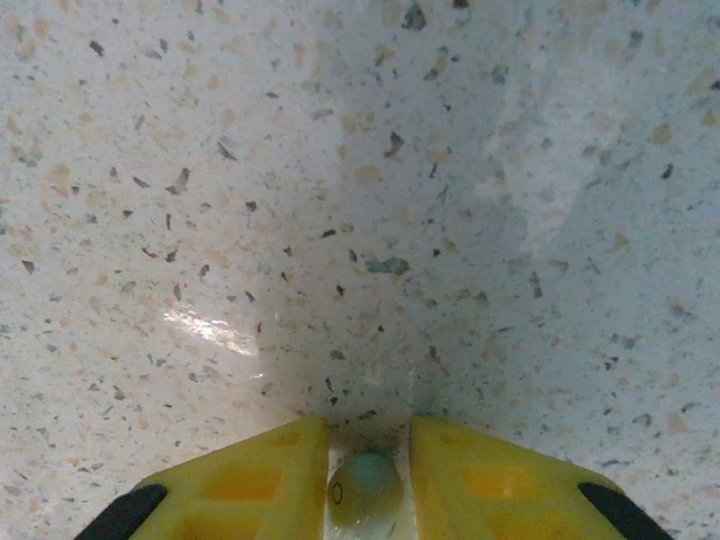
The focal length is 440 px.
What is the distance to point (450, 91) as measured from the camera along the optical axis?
65mm

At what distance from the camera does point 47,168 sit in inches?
2.97

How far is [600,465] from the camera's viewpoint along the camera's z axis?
92mm

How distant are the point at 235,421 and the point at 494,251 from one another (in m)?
0.07

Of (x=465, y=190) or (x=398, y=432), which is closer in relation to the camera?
(x=465, y=190)

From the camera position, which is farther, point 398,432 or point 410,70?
point 398,432

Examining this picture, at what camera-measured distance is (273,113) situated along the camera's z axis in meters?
0.07

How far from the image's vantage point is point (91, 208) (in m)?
0.08

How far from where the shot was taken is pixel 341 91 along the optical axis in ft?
0.22

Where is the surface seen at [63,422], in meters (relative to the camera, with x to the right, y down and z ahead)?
(-0.069, 0.034, 0.100)

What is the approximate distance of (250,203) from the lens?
0.246 feet

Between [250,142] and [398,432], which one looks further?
[398,432]

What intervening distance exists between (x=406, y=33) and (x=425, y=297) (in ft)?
0.14

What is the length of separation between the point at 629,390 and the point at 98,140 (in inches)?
4.17

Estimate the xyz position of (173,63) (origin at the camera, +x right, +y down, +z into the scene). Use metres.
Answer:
(-0.029, -0.032, 0.067)

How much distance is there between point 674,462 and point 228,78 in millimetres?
112

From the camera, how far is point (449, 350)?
8.3 centimetres

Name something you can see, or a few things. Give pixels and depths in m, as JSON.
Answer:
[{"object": "speckled table", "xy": [360, 169], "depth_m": 0.071}, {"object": "tiny pale earbud", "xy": [365, 489], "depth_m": 0.087}]
